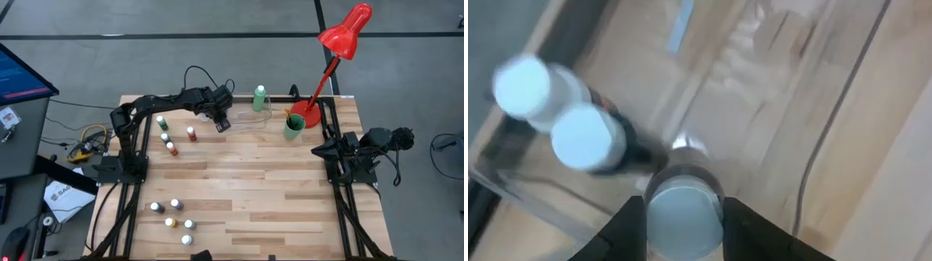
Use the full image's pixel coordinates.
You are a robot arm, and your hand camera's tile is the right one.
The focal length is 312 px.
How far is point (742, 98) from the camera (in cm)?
21.9
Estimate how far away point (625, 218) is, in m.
0.08
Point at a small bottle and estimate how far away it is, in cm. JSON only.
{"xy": [683, 216], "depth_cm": 9.5}
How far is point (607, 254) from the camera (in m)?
0.07
